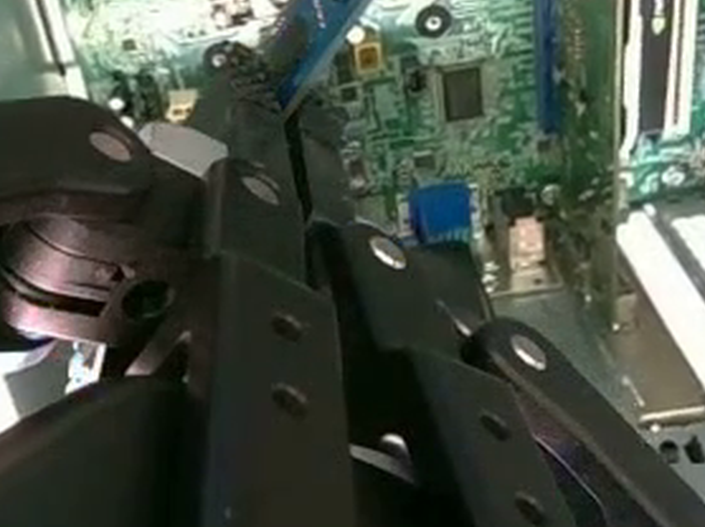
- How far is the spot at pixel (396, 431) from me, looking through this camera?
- 3.9in
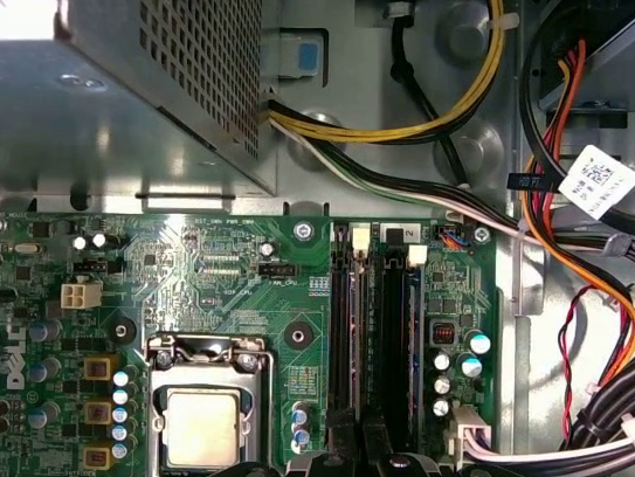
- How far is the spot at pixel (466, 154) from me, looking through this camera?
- 7.8in
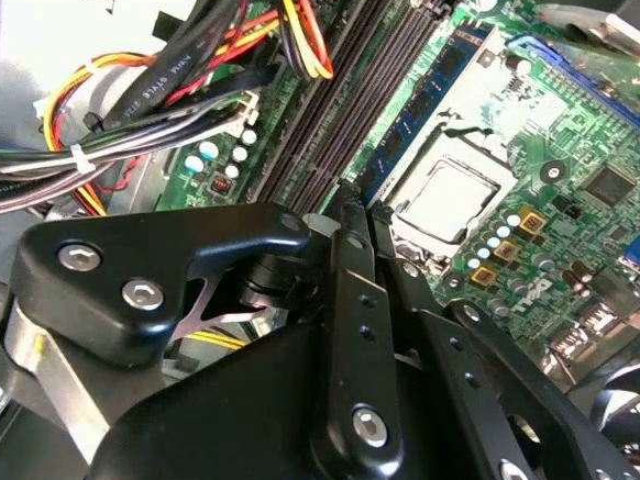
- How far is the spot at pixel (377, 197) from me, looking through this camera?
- 6.4in
